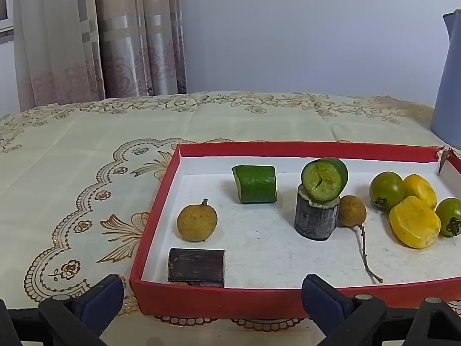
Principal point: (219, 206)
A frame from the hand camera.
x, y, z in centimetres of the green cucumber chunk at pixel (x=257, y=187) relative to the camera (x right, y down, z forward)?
[3.7, -1.3, 26.8]
